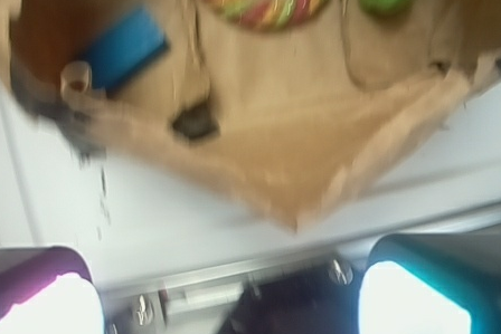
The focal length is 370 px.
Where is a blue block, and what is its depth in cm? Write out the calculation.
Pixel: (131, 45)
Opposite edges: (93, 74), (157, 24)
Apparent size = √((157 − 93)² + (74 − 24)²) = 81 px
True size ≈ 6.1 cm
Distance = focal length × true size / apparent size = 370 × 6.1 / 81 = 27.9 cm
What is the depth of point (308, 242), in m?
0.287
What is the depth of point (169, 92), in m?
0.287
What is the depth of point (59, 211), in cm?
28.8
